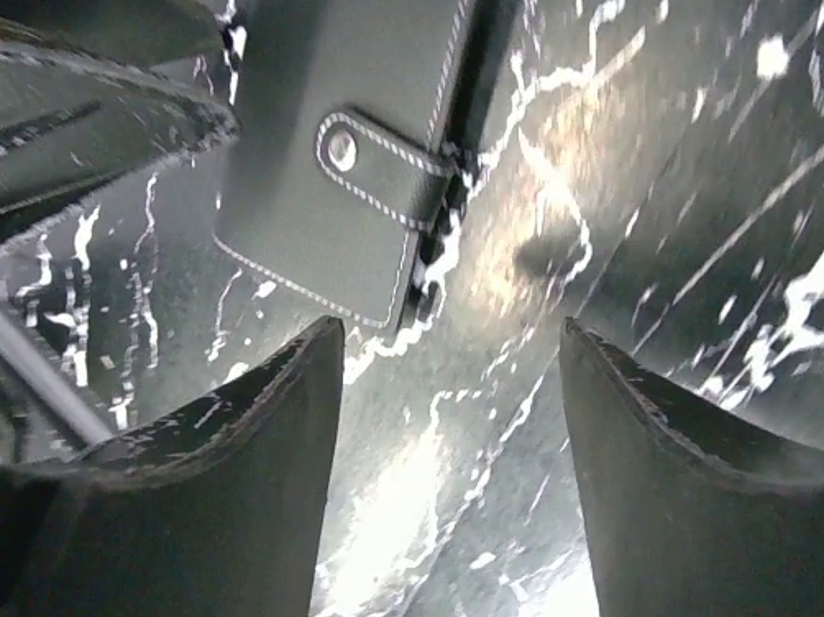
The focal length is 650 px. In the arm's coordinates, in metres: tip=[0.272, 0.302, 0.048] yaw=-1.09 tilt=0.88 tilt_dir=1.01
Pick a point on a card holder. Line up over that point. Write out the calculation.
Card holder: pixel (340, 176)
Where the gripper would land: (521, 307)
Error right in the image ≈ -0.049 m
Error up in the image ≈ 0.037 m
Image right, in the arm's axes = (cos(yaw), sin(yaw)) = (cos(-1.09), sin(-1.09)) = (0.462, -0.887)
Image up, in the arm's axes = (-sin(yaw), cos(yaw)) = (0.887, 0.462)
Move = error right × image right + error up × image up = -0.049 × (0.462, -0.887) + 0.037 × (0.887, 0.462) = (0.010, 0.061) m
Goal = tip + move = (0.272, 0.302) + (0.010, 0.061) = (0.282, 0.363) m
Distance to move = √(0.010² + 0.061²) = 0.062 m
Lined up to begin with (within 0.02 m)? 0.062 ≥ 0.02, so no
